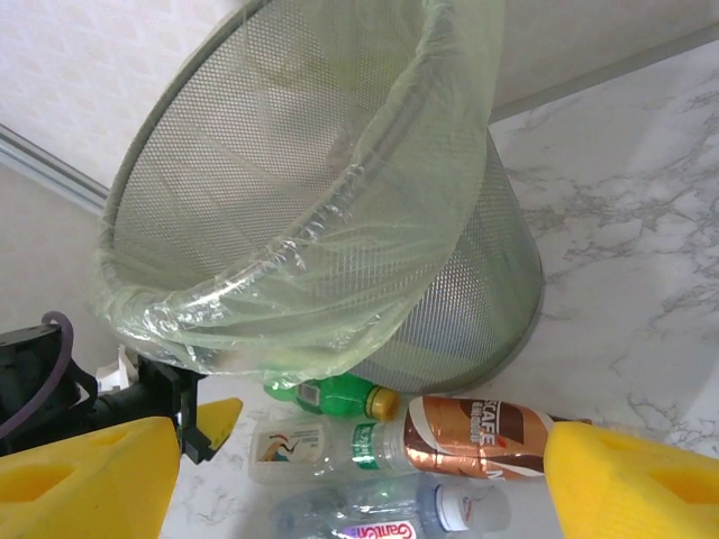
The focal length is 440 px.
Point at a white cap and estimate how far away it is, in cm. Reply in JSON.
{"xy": [453, 500], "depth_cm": 32.7}
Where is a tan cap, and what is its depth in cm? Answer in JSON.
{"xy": [383, 403], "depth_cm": 39.9}
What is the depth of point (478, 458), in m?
0.321
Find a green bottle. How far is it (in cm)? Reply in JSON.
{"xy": [345, 395], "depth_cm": 41.4}
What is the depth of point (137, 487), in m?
0.079
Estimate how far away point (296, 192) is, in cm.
43.6
